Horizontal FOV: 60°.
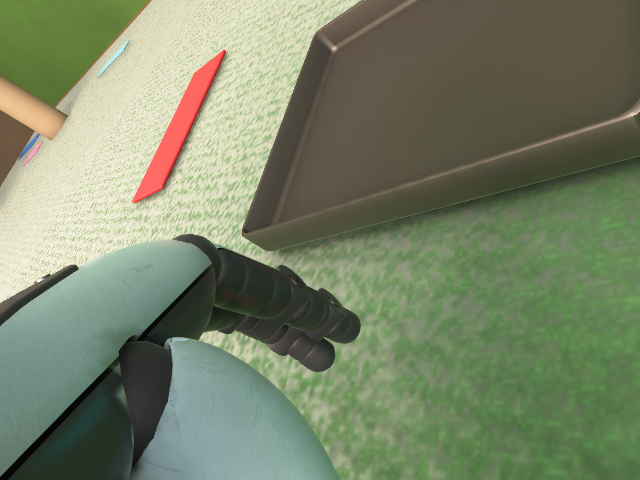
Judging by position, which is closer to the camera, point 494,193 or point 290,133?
point 494,193

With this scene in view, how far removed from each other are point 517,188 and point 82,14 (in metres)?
2.624

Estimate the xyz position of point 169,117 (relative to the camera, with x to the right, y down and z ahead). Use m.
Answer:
(-0.214, -0.174, 0.780)

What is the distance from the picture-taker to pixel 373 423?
0.780 feet

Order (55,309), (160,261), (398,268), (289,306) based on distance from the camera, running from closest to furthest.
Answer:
(55,309)
(160,261)
(289,306)
(398,268)

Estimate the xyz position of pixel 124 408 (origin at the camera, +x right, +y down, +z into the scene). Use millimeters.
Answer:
(-25, 21, 69)

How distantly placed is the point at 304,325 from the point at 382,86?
9.29 inches

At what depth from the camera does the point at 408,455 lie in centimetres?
21.7

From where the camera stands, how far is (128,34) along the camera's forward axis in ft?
5.539

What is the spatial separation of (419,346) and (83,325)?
0.186 metres

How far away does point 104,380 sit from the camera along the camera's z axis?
2.71 inches

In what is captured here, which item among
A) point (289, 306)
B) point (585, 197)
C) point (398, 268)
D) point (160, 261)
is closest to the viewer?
point (160, 261)

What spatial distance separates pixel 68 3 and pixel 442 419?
2.668 m

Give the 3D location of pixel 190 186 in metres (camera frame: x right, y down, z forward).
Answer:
(-0.134, -0.055, 0.567)

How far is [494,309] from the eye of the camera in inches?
8.71

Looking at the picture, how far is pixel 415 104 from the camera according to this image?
31.8cm

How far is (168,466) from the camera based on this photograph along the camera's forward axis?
0.233 ft

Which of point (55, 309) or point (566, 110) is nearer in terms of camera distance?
point (55, 309)

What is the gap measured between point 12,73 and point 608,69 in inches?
132.04

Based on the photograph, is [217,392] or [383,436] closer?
[217,392]

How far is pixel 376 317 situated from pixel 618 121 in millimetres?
136

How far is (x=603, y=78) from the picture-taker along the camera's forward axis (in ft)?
0.740

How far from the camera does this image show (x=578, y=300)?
19.7 centimetres
